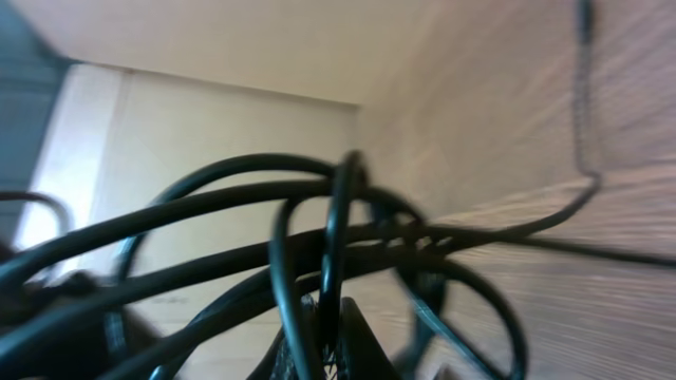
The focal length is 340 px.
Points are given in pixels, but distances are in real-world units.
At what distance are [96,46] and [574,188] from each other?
925mm

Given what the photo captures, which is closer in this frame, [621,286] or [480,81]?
[621,286]

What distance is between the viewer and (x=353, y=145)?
1030 mm

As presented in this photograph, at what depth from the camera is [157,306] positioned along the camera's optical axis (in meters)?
0.824

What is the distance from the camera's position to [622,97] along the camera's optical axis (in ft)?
0.871

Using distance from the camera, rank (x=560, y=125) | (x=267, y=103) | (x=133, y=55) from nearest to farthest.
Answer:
(x=560, y=125)
(x=133, y=55)
(x=267, y=103)

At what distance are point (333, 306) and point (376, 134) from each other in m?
0.787

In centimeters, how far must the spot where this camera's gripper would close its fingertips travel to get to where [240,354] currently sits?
86.3

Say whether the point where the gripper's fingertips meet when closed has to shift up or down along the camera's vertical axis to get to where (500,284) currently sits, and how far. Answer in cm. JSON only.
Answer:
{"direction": "down", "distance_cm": 7.4}

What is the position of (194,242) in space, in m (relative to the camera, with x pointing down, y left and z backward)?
(0.138, 0.357, -0.872)

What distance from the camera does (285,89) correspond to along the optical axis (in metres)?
0.897

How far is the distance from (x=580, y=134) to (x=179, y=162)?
0.850m

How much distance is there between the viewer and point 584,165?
11.56 inches

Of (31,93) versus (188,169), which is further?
(31,93)

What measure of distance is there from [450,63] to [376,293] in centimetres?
50.2

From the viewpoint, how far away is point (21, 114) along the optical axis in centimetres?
139.7

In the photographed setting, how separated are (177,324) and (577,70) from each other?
2.980ft

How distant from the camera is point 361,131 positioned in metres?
0.976

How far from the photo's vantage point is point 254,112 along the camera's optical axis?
37.79 inches

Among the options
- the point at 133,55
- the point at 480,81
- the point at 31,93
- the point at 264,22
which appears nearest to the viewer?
the point at 480,81

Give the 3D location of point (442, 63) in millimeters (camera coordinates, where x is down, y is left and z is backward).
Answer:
(-201, -172, -550)

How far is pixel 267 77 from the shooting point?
846 millimetres

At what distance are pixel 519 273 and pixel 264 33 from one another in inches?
24.36

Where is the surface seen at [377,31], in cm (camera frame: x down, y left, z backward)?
(-30.8, -8.3, -66.8)

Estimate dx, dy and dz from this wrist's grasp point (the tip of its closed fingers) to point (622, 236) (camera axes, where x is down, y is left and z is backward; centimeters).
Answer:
(0.2, -21.9, -16.4)

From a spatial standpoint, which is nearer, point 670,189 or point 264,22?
point 670,189

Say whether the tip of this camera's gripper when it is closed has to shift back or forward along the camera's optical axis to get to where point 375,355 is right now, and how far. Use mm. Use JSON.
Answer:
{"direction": "back", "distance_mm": 33}
